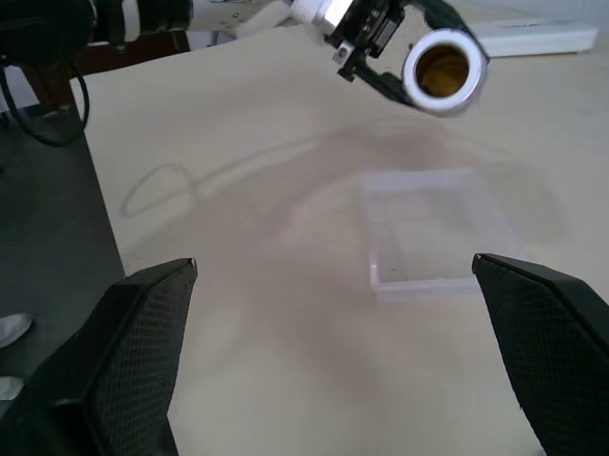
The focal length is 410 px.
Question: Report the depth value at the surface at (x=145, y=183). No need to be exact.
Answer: Estimated at 0.44 m.

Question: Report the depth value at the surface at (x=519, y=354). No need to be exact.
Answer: Estimated at 0.08 m.

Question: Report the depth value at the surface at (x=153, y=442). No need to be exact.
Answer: Estimated at 0.07 m.

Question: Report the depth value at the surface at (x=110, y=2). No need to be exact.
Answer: Estimated at 0.28 m.

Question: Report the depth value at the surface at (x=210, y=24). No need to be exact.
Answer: Estimated at 0.34 m.

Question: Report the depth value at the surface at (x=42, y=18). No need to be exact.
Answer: Estimated at 0.26 m.

